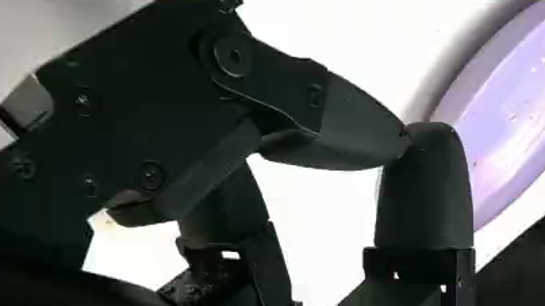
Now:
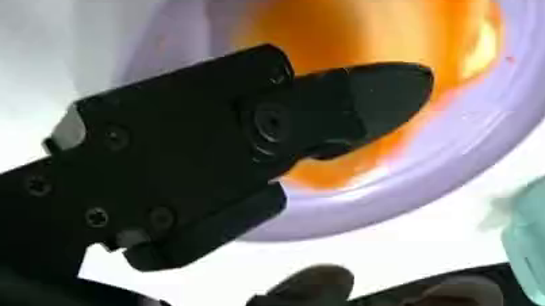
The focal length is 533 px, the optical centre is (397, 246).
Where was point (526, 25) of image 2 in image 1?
out of view
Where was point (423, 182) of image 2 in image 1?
[533, 159]
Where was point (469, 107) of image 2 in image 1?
out of view
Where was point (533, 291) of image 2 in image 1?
out of view
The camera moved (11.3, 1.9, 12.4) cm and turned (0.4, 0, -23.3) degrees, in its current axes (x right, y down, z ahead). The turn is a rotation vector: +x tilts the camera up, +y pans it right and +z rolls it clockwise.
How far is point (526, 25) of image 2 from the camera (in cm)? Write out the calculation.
Same point in image 1: out of view, so can't triangulate
Depth by eye ≈ 22.9 cm
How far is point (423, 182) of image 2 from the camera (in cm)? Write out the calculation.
Same point in image 1: (533, 159)
Lens distortion: small
With the camera's turn undone = (533, 159) rotated by (-0.4, 0, 23.3) degrees = (555, 224)
Parallax in x = 555 - 423 = 132 px
Pixels from centre = 555 - 397 = 158 px
Depth = (focal length × move right - pixels from centre × move ahead) / parallax = (533 × 11.3 - 158 × 12.4) / 132 = (6022.9 - 1959.2) / 132 = 4063.7 / 132 = 30.8 cm
